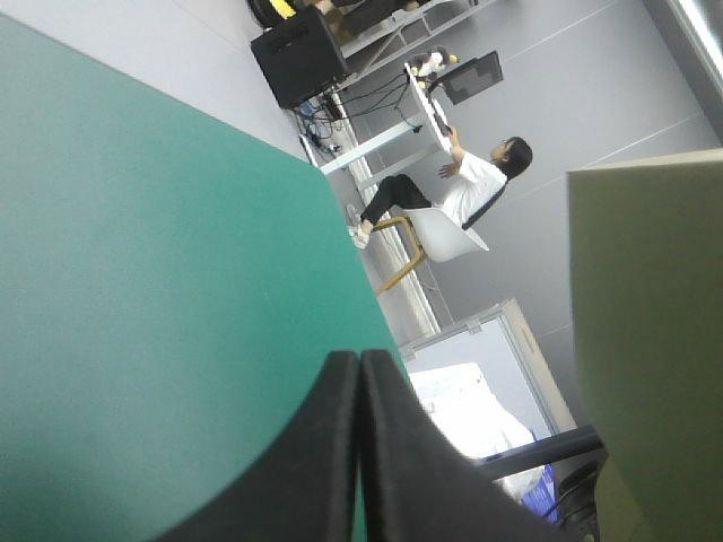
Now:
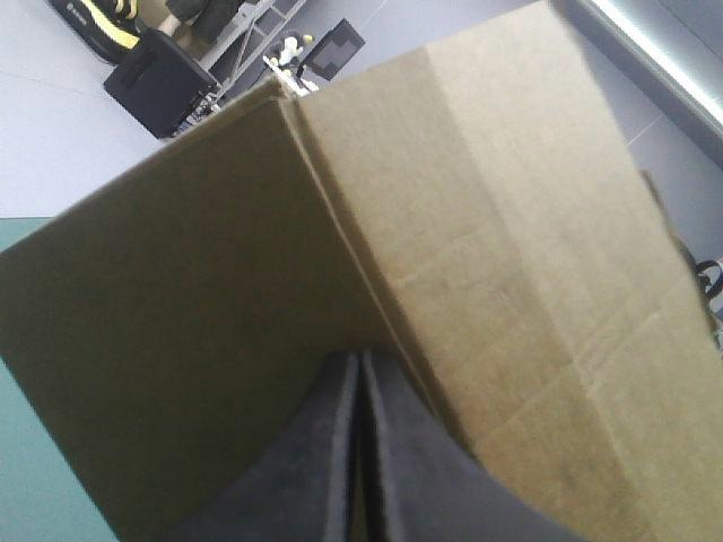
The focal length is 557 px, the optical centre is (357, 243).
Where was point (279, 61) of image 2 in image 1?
[419, 72]
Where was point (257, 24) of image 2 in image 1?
[402, 30]
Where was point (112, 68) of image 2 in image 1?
[263, 30]
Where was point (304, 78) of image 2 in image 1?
[433, 95]
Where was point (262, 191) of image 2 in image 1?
out of view
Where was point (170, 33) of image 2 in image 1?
[324, 13]
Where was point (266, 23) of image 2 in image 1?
[410, 32]
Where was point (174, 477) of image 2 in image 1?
out of view
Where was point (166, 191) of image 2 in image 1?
out of view
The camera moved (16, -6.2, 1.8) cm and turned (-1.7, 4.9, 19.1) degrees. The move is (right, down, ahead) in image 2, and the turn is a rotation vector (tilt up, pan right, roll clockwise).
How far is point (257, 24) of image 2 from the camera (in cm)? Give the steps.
Same point in image 1: (402, 30)
Lens distortion: small
With the camera's turn undone = (402, 30) rotated by (1.7, -4.9, -19.1) degrees = (280, 15)
Shift in x = 280 - 257 = 23 px
Pixels from centre = 280 - 357 = -77 px
Depth = (focal length × move right - pixels from centre × move ahead) / shift = (557 × 16 - (-77) × 1.8) / 23 = (8912 - (-138.6)) / 23 = 9050.6 / 23 = 393.5 cm
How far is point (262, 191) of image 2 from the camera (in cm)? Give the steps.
Same point in image 1: out of view, so can't triangulate
Depth by eye ≈ 11.3 cm
